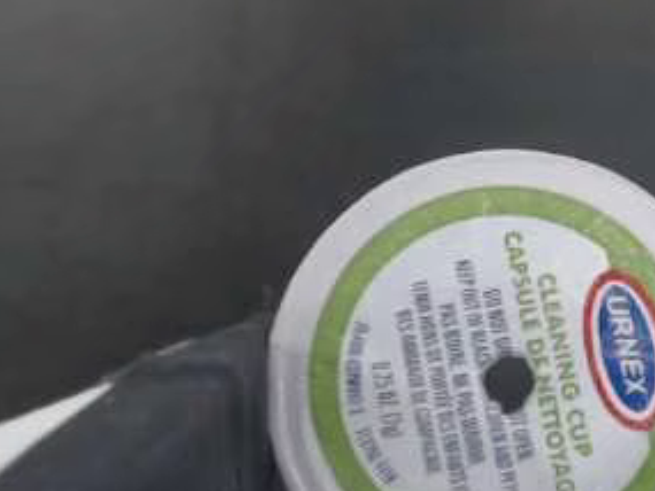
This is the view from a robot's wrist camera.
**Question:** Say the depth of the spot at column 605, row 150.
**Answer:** Looks like 33.2 cm.

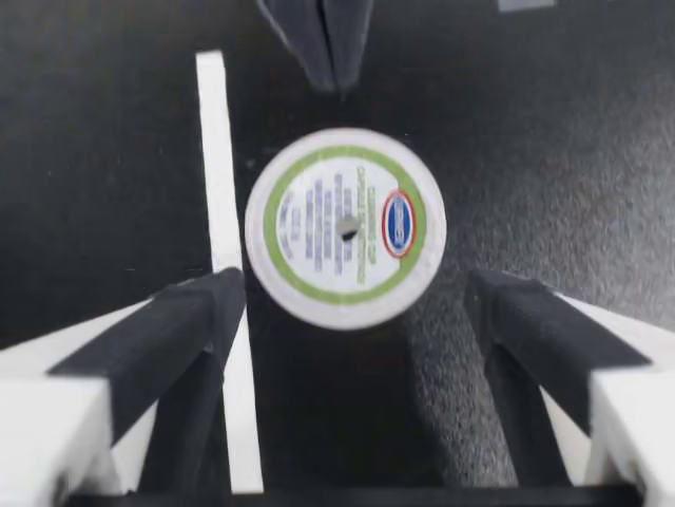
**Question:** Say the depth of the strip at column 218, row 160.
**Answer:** Looks like 21.2 cm.

